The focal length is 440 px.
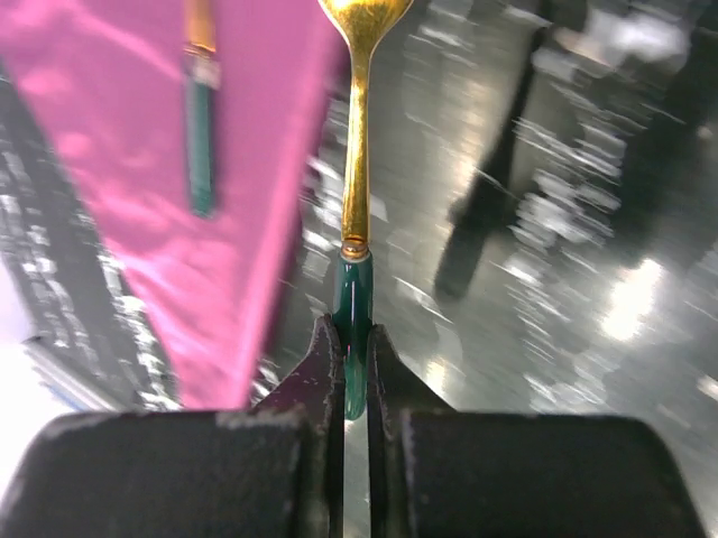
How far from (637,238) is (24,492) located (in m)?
0.159

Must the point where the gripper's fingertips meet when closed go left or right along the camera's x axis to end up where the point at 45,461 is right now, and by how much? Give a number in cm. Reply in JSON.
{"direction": "left", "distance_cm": 2.2}

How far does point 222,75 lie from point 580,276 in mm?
174

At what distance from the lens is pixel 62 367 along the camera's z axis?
54.4 cm

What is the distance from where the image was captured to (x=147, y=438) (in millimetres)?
33

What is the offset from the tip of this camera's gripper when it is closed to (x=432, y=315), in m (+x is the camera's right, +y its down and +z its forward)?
(0.033, -0.001, 0.049)

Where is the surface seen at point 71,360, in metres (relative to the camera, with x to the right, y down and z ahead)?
(-0.344, 0.102, 0.512)

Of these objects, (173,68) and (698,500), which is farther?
(173,68)

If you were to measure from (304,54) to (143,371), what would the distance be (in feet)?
1.149

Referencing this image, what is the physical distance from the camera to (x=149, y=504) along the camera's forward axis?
0.030 metres

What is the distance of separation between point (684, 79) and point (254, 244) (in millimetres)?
194

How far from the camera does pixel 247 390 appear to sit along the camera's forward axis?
1.027 ft

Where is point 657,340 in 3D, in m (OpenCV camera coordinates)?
(0.102, 0.023, 0.151)

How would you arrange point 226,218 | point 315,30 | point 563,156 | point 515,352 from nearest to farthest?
point 563,156 → point 315,30 → point 515,352 → point 226,218

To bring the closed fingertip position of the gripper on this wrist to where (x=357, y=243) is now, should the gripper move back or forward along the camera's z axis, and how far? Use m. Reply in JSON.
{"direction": "back", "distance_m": 0.032}

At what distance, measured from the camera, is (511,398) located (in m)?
0.196

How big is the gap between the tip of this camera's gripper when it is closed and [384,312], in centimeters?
6.5

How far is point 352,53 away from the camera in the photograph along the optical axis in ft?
0.319

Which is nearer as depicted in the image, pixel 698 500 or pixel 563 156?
pixel 563 156

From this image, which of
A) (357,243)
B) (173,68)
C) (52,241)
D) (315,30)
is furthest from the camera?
(52,241)

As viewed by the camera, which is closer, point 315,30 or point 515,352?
point 315,30

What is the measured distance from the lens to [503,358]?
0.618ft

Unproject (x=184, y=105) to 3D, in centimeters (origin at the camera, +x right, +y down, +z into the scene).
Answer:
(-9.1, -8.5, 22.2)

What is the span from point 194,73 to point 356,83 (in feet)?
0.462

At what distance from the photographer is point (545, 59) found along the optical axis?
0.132 m

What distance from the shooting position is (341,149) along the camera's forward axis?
0.185 m

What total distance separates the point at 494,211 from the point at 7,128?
38.1cm
